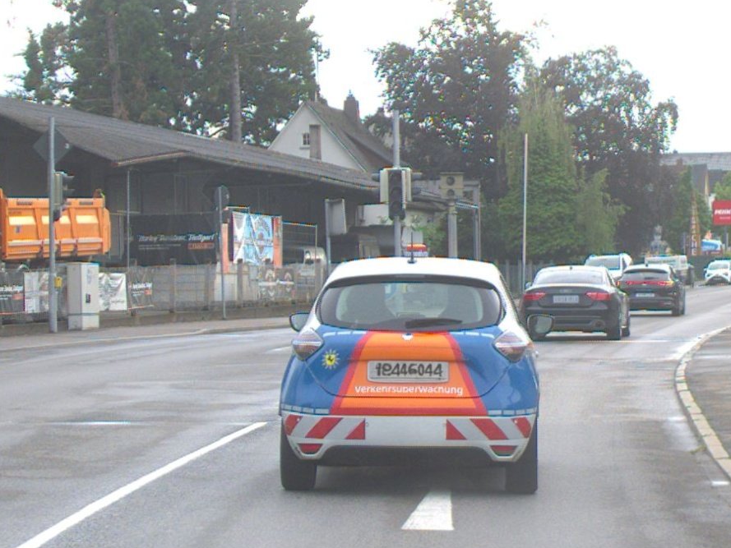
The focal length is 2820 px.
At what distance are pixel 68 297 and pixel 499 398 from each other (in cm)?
3919

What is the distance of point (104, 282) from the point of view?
57774 mm

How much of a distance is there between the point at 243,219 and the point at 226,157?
4.24 meters

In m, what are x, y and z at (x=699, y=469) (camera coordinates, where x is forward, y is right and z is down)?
(19.84, 2.35, 1.37)

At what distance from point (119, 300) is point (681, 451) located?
37951 mm

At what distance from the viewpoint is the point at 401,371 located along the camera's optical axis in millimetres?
17591

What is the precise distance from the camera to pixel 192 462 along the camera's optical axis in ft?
65.9

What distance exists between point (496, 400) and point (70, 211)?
43.0 m

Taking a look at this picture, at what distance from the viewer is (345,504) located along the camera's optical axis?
1705cm

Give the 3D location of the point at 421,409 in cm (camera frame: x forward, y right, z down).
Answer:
(1749, 35, 84)

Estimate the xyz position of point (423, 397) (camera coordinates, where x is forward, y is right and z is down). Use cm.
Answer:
(1754, 36, 76)

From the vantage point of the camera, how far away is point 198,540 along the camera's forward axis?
14688 millimetres

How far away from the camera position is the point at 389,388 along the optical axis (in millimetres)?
17601

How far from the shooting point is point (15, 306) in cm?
5697

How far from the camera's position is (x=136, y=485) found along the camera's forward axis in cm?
1796

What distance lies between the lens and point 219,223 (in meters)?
73.7

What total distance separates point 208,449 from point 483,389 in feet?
14.2
